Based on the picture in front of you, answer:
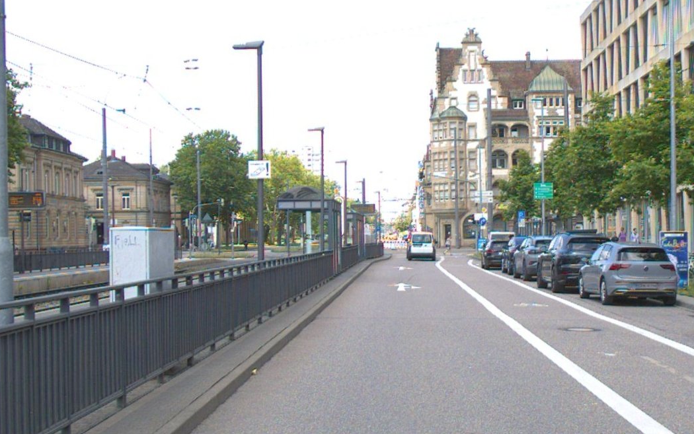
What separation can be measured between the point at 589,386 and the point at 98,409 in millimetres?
5294

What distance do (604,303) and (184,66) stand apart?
15.5 metres

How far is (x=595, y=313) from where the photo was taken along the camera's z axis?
2226cm

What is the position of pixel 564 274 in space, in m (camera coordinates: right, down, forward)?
(6.09, 1.53, 29.41)

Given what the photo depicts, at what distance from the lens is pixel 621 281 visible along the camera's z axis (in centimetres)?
2448

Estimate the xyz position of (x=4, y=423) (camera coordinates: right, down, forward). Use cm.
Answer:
(-192, 111, 616)

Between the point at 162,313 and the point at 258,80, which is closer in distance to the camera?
the point at 162,313

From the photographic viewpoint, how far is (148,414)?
8673 mm

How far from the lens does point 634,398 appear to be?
10155 mm

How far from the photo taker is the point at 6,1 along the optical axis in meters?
7.03

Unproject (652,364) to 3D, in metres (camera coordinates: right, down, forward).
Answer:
(3.80, 1.75, 13.00)

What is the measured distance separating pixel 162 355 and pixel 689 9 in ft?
173

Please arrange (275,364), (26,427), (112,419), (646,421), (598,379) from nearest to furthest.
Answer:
(26,427) → (112,419) → (646,421) → (598,379) → (275,364)

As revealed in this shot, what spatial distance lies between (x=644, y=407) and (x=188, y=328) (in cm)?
476

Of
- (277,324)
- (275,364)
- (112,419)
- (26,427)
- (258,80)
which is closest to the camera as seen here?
(26,427)

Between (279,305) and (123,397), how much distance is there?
36.4 ft

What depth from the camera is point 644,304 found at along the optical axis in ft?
82.7

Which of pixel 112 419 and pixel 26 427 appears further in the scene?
pixel 112 419

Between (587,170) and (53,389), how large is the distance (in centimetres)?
4456

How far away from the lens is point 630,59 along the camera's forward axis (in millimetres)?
70676

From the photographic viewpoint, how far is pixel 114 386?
8478 millimetres

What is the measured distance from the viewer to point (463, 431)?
8549mm

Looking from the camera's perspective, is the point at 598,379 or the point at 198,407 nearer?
the point at 198,407
